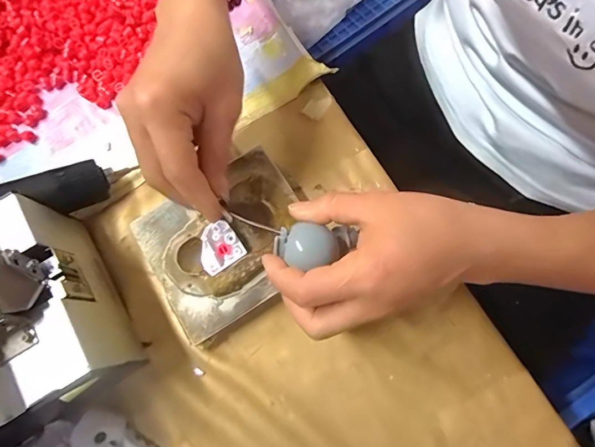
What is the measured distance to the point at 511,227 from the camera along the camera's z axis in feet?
0.702

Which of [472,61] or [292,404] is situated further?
[472,61]

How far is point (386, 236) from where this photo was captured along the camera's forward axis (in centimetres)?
20.6

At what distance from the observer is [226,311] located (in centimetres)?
27.0

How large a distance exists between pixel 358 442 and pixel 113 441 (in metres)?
0.167

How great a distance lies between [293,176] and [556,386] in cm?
38.4

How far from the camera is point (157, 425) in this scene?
0.921 feet

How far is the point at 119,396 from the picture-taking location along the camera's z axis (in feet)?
0.923

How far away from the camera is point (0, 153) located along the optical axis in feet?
1.125

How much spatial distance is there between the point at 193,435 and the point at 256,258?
135mm

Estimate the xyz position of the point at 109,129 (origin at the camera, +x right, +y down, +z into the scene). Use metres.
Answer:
(-0.162, -0.081, 0.336)

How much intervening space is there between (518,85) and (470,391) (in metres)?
0.230

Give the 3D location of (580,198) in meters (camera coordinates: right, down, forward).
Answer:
(0.235, -0.020, 0.322)

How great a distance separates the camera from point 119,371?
0.925ft

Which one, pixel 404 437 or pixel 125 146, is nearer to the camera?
pixel 404 437

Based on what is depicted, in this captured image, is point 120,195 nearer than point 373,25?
Yes

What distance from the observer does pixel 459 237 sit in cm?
20.9

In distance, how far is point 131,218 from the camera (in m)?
0.313

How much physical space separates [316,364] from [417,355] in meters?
0.072

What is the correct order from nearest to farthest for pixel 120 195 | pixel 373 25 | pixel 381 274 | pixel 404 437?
1. pixel 381 274
2. pixel 404 437
3. pixel 120 195
4. pixel 373 25

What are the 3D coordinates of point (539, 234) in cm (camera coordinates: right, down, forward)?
(13.4, 0.6, 21.5)

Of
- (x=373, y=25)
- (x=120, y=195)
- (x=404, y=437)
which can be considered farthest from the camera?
(x=373, y=25)

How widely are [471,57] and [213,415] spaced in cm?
35.1
